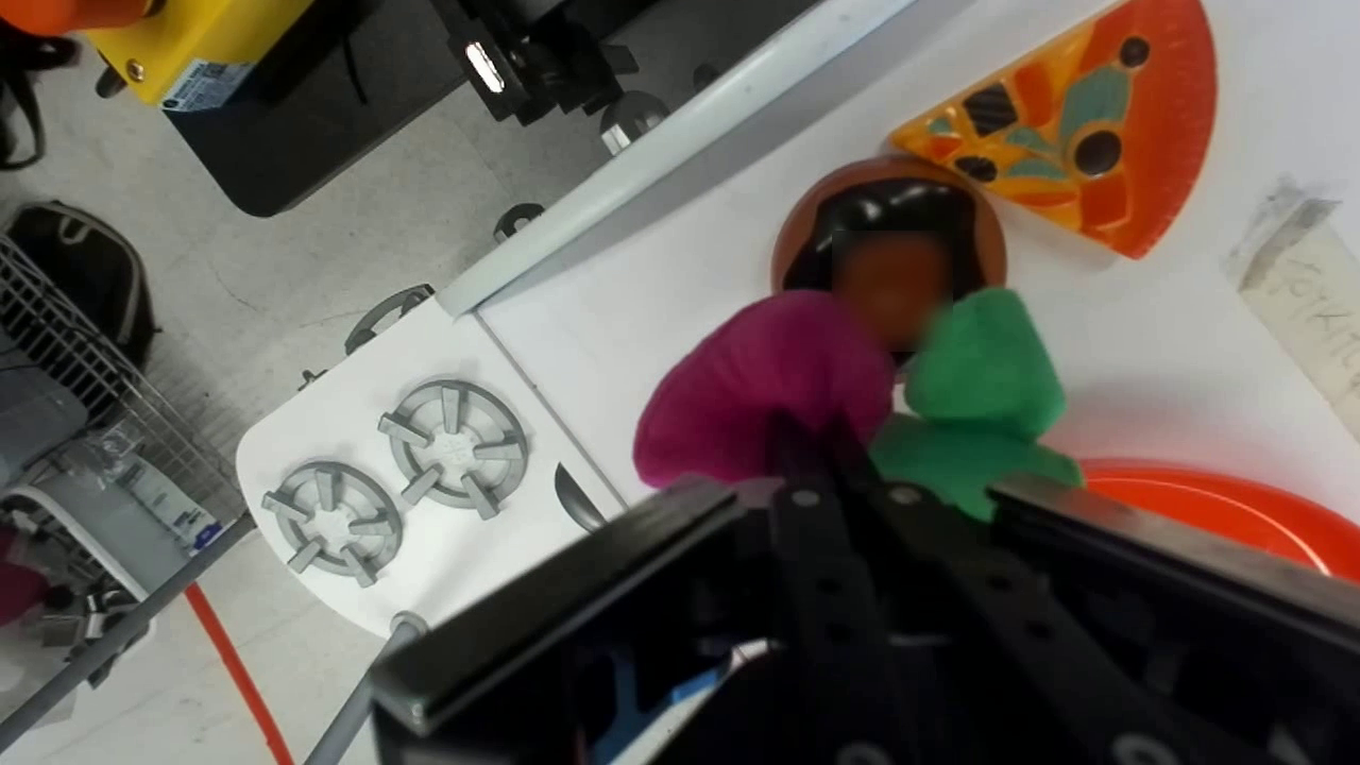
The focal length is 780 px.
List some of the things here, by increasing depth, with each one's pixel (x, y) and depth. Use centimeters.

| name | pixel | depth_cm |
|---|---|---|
| toy pizza slice | [1103, 131] | 18.4 |
| brown toy donut | [898, 238] | 19.5 |
| red plate | [1269, 519] | 22.5 |
| yellow box | [188, 55] | 28.8 |
| white toy stove | [425, 481] | 74.3 |
| wire basket | [55, 337] | 115.4 |
| black backpack | [82, 258] | 119.6 |

